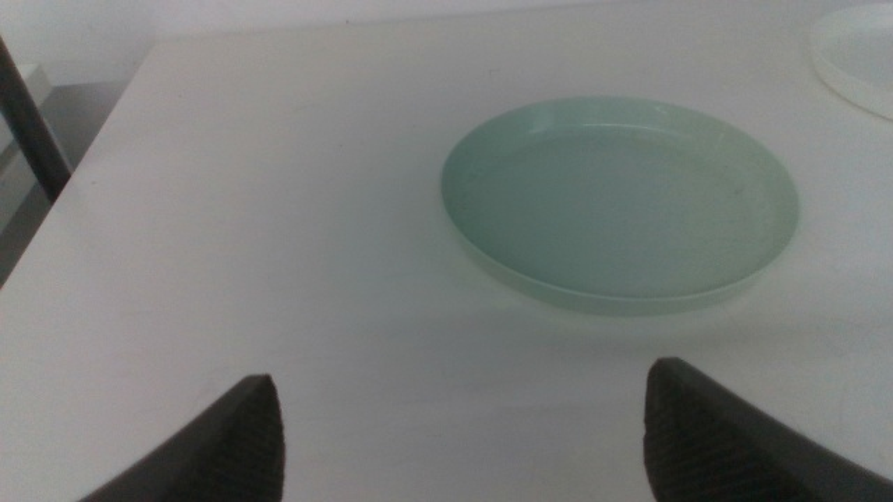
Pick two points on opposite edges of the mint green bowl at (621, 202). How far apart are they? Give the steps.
Actual span ≈ 18.8 cm
Edges: (445, 206), (797, 206)
Span in the image = 797 − 445 = 352 px
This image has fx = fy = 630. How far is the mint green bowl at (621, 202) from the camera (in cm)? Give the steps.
Distance = focal length × actual span ÷ span in the image = 630 × 18.8 ÷ 352 = 33.6 cm
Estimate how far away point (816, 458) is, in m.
0.081
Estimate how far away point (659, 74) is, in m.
0.479
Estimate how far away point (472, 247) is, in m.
0.321
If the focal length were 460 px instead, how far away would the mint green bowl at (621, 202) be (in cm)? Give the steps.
Distance = focal length × actual span ÷ span in the image = 460 × 18.8 ÷ 352 = 24.6 cm
